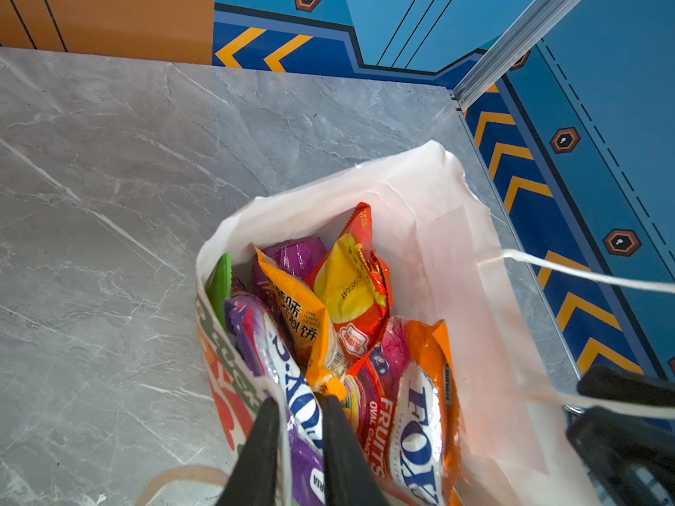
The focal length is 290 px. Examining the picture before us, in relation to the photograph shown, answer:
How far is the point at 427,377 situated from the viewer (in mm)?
165

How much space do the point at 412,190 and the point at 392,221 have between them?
27mm

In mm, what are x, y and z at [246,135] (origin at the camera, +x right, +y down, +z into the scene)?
(-142, -170, 431)

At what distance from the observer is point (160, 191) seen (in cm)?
34.9

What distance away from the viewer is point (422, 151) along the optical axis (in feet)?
0.541

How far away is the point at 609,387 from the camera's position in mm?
138

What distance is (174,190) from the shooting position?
1.172ft

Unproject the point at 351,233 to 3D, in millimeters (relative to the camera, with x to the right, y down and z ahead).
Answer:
(8, -12, 190)

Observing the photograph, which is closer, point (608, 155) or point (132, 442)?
point (132, 442)

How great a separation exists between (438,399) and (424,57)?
2.159 ft

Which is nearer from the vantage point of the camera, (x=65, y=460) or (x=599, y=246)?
(x=65, y=460)

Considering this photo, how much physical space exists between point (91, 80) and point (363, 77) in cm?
48.3

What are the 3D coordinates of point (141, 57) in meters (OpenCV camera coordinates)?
(-0.306, -0.286, 0.412)

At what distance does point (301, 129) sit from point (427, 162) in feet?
1.190

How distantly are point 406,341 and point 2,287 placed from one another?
0.385m

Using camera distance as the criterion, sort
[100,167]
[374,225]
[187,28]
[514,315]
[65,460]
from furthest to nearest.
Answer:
[187,28], [100,167], [65,460], [374,225], [514,315]

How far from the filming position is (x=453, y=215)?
0.178 meters

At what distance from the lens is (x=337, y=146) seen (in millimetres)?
502

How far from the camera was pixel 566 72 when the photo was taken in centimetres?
59.1

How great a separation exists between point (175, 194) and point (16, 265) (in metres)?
0.175

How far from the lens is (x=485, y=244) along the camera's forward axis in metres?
0.167

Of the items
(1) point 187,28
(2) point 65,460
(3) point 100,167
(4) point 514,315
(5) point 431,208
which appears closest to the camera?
(4) point 514,315
